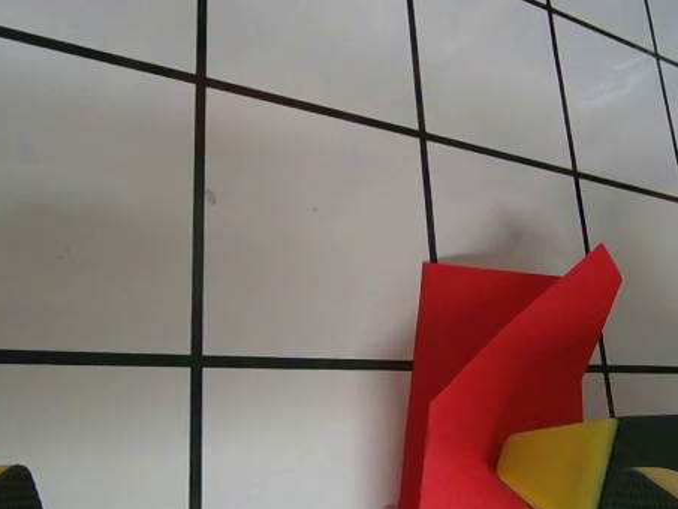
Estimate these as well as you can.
(1) Guess how far the point at 136,431 is from the lens. Reply in plain English.
Solution: From where the picture was taken, the point at 136,431 is about 0.170 meters away.
(2) Find the real distance, not the image one, between the red paper at 476,500 and the point at 136,431. Reply in plain English.
Solution: The distance from the red paper at 476,500 to the point at 136,431 is 0.115 meters.
(3) Tell me whether the red paper at 476,500 is closer to the camera than the point at 83,363.
Solution: no
(4) The point at 83,363 is how far from the point at 195,207? Reply in plain English.
Solution: Taking depth into account, the point at 195,207 and the point at 83,363 are 0.062 meters apart.
(5) I need to know which of the point at 300,352 and the point at 630,472 is farther from the camera. Reply in plain English.
Solution: Checking the point at 300,352 against the point at 630,472, the farther from the camera turns out to be the point at 300,352.
(6) i need the depth for the point at 371,331
Reply in plain English.
Solution: The distance between the camera and the point at 371,331 comes out to 0.222 meters.
